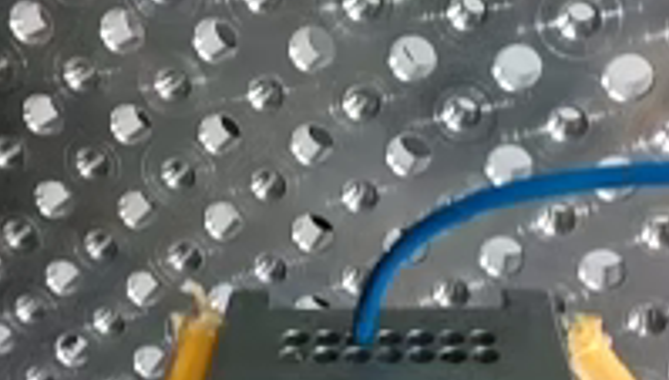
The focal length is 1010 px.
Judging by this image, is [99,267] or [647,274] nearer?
[647,274]

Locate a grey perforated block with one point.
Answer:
[395, 358]

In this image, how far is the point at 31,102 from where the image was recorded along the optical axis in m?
0.220

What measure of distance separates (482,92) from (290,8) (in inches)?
1.58

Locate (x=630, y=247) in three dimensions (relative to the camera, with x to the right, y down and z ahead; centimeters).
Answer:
(5.8, 1.1, 19.7)

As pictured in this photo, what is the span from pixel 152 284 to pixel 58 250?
0.075ft

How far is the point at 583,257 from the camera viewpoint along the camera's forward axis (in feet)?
0.657

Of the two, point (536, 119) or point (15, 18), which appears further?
point (15, 18)

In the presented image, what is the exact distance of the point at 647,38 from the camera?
18.0 centimetres

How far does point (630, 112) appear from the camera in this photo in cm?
18.6

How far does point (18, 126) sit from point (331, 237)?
0.237 ft

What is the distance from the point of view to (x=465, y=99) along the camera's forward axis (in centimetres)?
19.4

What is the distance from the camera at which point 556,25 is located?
183mm

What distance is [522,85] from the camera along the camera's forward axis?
0.190 metres

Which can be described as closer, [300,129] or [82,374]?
[300,129]

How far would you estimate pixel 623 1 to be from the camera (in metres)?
0.179

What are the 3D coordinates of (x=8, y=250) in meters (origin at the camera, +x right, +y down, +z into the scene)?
(-0.075, 0.014, 0.238)

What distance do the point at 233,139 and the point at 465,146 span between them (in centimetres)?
4.9
